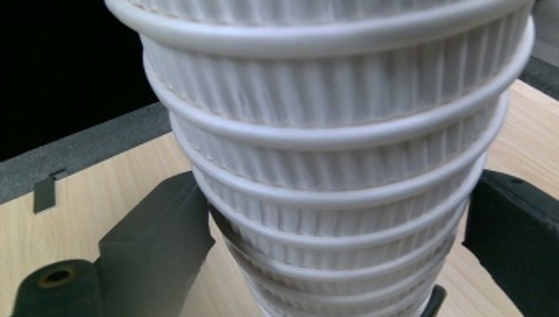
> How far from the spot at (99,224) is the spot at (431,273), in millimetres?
349 millimetres
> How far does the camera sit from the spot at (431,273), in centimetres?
8.4 centimetres
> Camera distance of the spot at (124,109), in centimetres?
139.6 centimetres
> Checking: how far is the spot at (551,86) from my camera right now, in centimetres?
129.0 centimetres
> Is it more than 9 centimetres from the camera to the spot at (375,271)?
Nope
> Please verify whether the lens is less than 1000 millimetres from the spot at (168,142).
Yep
